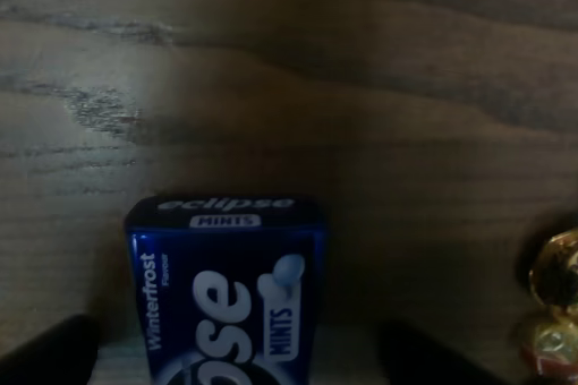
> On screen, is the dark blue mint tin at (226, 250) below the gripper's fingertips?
no
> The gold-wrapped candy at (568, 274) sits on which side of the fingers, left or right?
right
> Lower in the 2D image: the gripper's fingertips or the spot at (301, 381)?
the spot at (301, 381)
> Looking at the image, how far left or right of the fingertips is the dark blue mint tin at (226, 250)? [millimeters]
left by 4 mm
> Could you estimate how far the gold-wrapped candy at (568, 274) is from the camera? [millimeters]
89 mm
